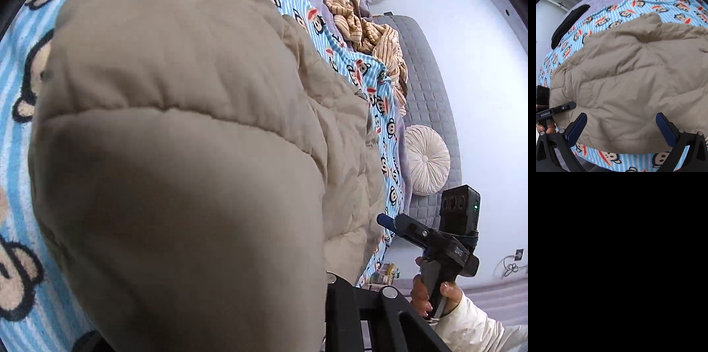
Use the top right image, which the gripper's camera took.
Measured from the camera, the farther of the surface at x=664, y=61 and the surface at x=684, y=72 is the surface at x=664, y=61.
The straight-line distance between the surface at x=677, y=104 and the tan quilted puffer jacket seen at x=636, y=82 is nine centimetres.
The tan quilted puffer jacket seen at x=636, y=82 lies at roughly fifteen centimetres from the camera.
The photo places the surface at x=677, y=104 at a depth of eleven centimetres.
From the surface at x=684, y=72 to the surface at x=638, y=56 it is ten centimetres.
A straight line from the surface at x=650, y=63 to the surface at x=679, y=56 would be seven centimetres long.
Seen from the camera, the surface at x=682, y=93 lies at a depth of eleven centimetres.
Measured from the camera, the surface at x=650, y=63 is fifteen centimetres away.
